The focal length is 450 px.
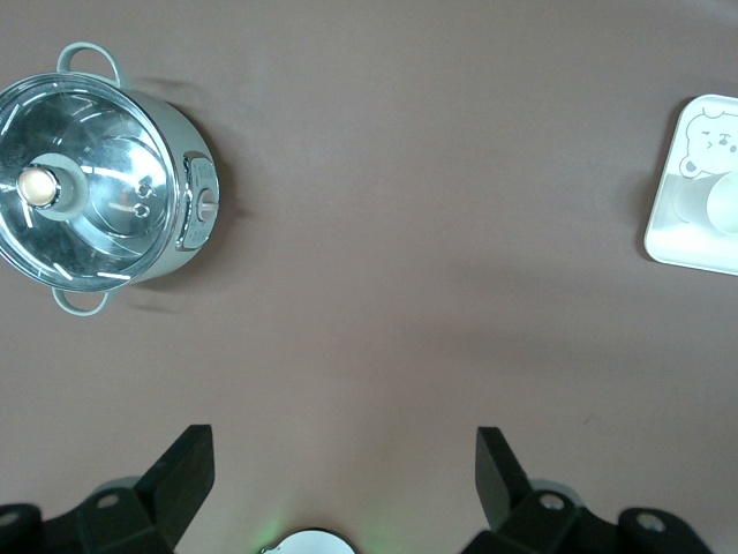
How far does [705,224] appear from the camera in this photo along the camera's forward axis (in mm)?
548

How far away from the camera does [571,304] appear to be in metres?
0.638

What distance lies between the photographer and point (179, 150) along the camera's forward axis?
51.0 cm

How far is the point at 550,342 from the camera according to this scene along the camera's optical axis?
2.135 feet

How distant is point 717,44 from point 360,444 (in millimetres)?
731

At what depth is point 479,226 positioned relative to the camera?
0.622 meters

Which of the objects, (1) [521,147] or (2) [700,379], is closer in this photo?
(1) [521,147]

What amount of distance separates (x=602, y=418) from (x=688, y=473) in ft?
0.544

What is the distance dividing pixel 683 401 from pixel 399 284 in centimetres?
45.8

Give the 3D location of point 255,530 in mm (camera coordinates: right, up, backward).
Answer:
(-195, -412, -736)

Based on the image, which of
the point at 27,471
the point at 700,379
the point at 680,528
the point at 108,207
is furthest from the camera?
the point at 27,471

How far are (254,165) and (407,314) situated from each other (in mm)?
302

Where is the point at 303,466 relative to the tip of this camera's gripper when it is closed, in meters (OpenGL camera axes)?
(-0.099, -0.232, -0.545)

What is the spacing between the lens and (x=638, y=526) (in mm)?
96

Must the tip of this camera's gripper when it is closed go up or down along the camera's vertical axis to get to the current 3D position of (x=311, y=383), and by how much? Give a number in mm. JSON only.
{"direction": "down", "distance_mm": 92}

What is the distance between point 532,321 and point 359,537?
450 millimetres

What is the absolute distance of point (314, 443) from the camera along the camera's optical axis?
700mm

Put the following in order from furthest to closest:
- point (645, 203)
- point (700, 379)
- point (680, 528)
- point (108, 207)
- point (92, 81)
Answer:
1. point (700, 379)
2. point (645, 203)
3. point (108, 207)
4. point (92, 81)
5. point (680, 528)

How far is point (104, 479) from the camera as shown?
28.74 inches

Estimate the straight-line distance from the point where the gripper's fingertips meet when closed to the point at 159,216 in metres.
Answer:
0.483

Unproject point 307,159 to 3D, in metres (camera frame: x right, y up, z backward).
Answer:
(-0.090, 0.168, -0.615)

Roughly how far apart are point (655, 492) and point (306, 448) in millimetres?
549

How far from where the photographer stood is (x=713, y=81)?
57.3cm

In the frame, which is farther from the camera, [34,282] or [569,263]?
[34,282]

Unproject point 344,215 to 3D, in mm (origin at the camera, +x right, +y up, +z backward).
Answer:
(-40, 93, -628)

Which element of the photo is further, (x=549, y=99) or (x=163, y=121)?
(x=549, y=99)

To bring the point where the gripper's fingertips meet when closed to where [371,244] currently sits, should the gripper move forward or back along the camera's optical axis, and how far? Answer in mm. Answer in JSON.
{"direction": "forward", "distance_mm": 470}
